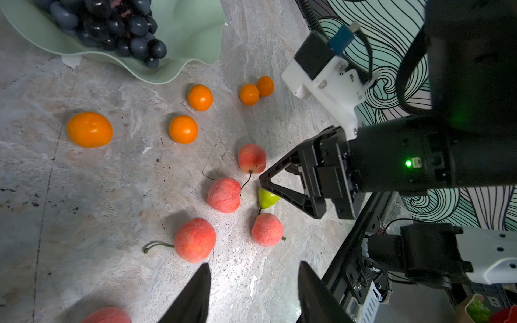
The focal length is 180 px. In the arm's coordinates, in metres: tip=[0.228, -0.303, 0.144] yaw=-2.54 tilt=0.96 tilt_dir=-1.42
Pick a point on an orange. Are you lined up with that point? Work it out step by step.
Orange: pixel (88, 127)
Going straight down, the gripper lands at: (196, 257)
Offset right in the picture ≈ -0.105 m
Offset up in the picture ≈ 0.103 m
Picture right, in the arm's axes = (cos(yaw), sin(yaw)) = (cos(-2.54), sin(-2.54)) = (-0.824, -0.566)
Picture up, in the arm's axes = (-sin(yaw), cos(yaw)) = (0.566, -0.824)
Move = offset right × picture right + offset up × picture up = -0.105 × (-0.824, -0.566) + 0.103 × (0.566, -0.824) = (0.145, -0.025) m
New position = tip + move = (0.228, -0.303) + (0.145, -0.025) = (0.373, -0.328) m
Length of the move = √(0.145² + (-0.025)²) = 0.147 m
Lined up (within 0.02 m)? 0.147 ≥ 0.02, so no
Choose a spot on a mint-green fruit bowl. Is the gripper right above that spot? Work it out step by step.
Mint-green fruit bowl: pixel (191, 20)
Going straight down, the gripper lands at: (196, 257)
Offset right in the picture ≈ -0.038 m
Offset up in the picture ≈ 0.286 m
Picture right, in the arm's axes = (cos(yaw), sin(yaw)) = (cos(-2.54), sin(-2.54)) = (-0.824, -0.566)
Picture up, in the arm's axes = (-sin(yaw), cos(yaw)) = (0.566, -0.824)
Move = offset right × picture right + offset up × picture up = -0.038 × (-0.824, -0.566) + 0.286 × (0.566, -0.824) = (0.193, -0.214) m
New position = tip + move = (0.228, -0.303) + (0.193, -0.214) = (0.421, -0.517) m
Length of the move = √(0.193² + (-0.214)²) = 0.288 m
Lined up (within 0.02 m)? 0.288 ≥ 0.02, so no
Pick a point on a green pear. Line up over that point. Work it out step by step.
Green pear: pixel (268, 199)
Going straight down, the gripper lands at: (196, 257)
Offset right in the picture ≈ 0.099 m
Offset up in the picture ≈ 0.066 m
Picture right, in the arm's axes = (cos(yaw), sin(yaw)) = (cos(-2.54), sin(-2.54)) = (-0.824, -0.566)
Picture up, in the arm's axes = (-sin(yaw), cos(yaw)) = (0.566, -0.824)
Move = offset right × picture right + offset up × picture up = 0.099 × (-0.824, -0.566) + 0.066 × (0.566, -0.824) = (-0.044, -0.110) m
New position = tip + move = (0.228, -0.303) + (-0.044, -0.110) = (0.184, -0.413) m
Length of the move = √((-0.044)² + (-0.110)²) = 0.118 m
Lined up already (within 0.02 m)? 0.118 ≥ 0.02, so no
